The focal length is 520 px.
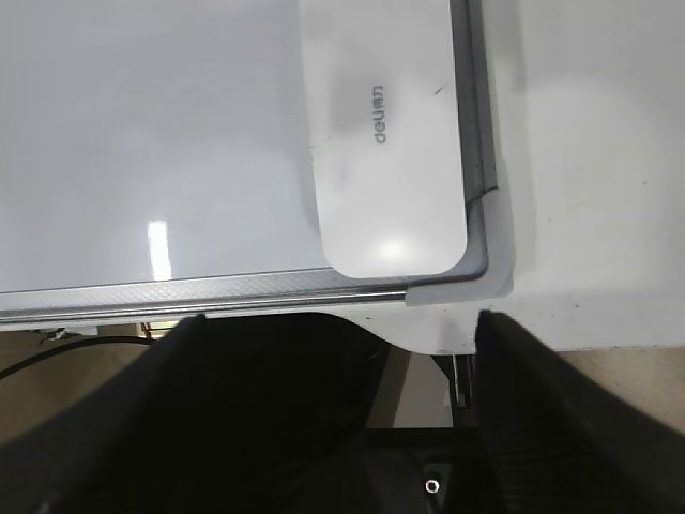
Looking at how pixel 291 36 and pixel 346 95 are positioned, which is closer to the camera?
pixel 346 95

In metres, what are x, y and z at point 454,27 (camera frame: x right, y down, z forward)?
(0.048, -0.091, 0.230)

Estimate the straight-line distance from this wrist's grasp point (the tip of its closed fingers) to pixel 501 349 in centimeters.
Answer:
3.7

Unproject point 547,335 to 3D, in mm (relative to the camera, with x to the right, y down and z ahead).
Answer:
(95, 46, 247)

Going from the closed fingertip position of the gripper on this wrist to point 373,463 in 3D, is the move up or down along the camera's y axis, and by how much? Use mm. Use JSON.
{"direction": "down", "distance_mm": 90}

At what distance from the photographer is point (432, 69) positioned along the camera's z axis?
0.20m

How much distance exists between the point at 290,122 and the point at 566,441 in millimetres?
206

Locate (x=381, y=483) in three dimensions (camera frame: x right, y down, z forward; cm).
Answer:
(1.9, 12.5, 26.8)

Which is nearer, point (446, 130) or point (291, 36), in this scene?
point (446, 130)

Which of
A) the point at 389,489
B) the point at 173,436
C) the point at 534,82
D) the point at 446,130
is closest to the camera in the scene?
the point at 173,436

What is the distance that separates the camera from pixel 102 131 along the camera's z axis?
0.28m

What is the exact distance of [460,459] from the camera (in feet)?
0.84

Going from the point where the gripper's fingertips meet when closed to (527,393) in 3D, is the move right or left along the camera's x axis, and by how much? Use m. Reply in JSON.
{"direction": "right", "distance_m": 0.032}

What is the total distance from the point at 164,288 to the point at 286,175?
89 mm

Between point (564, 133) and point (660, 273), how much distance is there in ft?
0.24

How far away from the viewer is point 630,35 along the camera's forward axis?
0.23 m

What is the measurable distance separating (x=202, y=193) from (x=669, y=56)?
22.1 centimetres

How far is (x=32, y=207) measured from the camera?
29.2 cm

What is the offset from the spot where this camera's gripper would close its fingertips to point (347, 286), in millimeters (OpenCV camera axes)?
(2, -2, 130)

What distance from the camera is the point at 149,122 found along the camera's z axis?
27.1cm

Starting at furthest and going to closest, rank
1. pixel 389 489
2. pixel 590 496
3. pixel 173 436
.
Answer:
1. pixel 389 489
2. pixel 173 436
3. pixel 590 496

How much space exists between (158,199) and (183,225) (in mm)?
19

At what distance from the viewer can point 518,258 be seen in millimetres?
246

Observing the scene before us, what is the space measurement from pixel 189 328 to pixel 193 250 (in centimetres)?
17.0

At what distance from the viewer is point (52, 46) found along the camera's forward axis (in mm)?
281

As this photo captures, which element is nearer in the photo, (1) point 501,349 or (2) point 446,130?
(1) point 501,349

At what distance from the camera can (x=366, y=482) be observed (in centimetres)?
27.1
